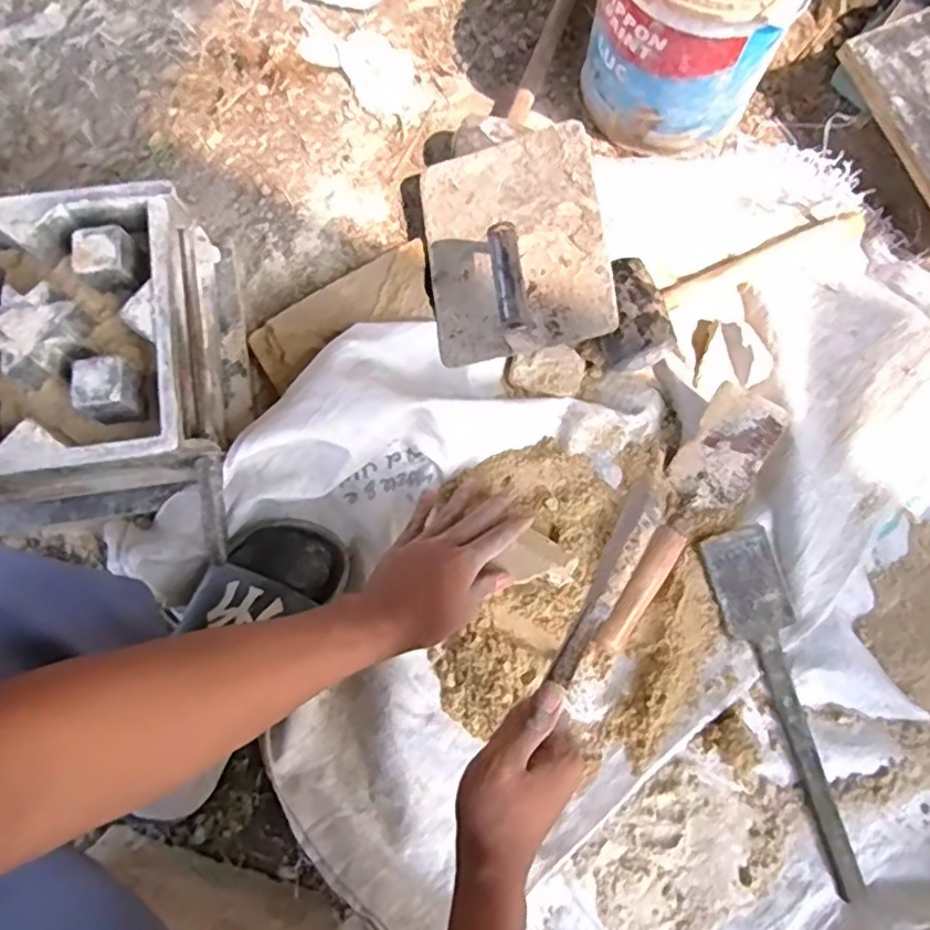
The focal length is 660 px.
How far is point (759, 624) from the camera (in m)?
0.586
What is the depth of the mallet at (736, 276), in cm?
64.5
